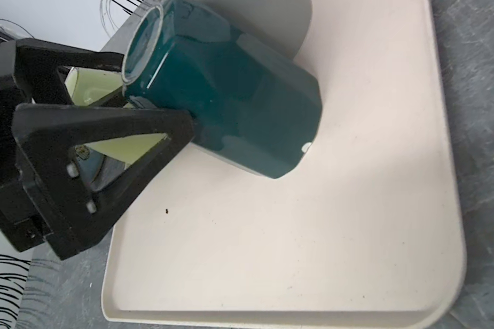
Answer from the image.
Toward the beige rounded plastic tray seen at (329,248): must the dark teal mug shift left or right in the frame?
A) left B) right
B
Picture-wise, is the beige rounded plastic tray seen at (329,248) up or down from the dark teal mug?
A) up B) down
B
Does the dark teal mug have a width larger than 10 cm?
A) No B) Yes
A
